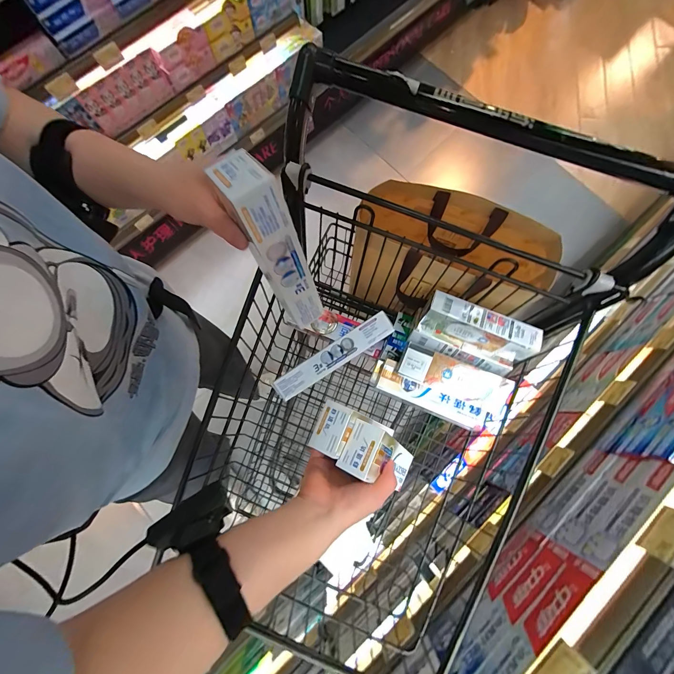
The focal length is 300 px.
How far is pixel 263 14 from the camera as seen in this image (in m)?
1.05

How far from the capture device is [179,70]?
0.98 m

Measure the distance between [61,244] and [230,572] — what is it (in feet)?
1.02

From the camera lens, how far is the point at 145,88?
946mm

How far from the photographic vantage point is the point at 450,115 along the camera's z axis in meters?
0.34

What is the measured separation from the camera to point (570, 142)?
0.33 metres

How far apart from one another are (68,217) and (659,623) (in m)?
0.68

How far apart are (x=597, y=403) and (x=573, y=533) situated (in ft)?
0.98

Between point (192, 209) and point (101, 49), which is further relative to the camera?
point (101, 49)

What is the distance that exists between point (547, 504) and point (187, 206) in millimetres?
700

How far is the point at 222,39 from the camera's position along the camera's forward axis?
1010mm

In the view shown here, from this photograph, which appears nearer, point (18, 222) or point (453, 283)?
point (18, 222)

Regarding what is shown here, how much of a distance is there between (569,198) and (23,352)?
214.7 centimetres

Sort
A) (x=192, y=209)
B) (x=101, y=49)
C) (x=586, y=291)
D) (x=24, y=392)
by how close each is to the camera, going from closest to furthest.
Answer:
(x=24, y=392), (x=192, y=209), (x=586, y=291), (x=101, y=49)

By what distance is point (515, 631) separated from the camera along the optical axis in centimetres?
40.0

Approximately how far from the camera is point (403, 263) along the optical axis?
1.579 feet

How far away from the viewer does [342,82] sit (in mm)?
353

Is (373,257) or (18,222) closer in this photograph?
(18,222)

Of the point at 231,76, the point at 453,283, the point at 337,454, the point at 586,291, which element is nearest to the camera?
the point at 337,454

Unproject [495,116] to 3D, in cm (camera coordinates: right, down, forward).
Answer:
(17.2, -24.0, 32.8)

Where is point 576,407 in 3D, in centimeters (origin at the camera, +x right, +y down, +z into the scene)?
(56.6, 16.6, 71.1)

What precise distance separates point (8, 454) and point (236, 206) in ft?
0.70

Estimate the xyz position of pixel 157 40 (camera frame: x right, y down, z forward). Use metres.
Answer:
(-0.528, -0.873, 0.886)
